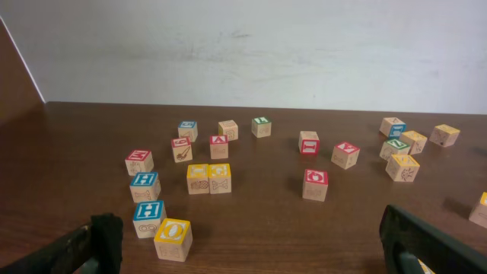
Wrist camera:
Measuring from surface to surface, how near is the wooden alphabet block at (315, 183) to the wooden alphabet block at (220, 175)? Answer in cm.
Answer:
10.2 centimeters.
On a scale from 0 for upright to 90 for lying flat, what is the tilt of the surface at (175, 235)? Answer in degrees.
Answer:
87°.
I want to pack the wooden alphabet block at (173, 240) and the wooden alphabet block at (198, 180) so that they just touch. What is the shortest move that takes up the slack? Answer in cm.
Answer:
7.7 centimeters.
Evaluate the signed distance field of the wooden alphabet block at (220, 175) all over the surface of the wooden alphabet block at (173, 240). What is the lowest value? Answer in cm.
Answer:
8.1 centimeters.
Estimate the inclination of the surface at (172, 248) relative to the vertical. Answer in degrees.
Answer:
0°.
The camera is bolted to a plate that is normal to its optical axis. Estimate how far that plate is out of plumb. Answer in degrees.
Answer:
29°.
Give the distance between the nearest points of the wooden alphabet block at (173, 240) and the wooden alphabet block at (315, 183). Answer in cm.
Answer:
16.3 centimeters.
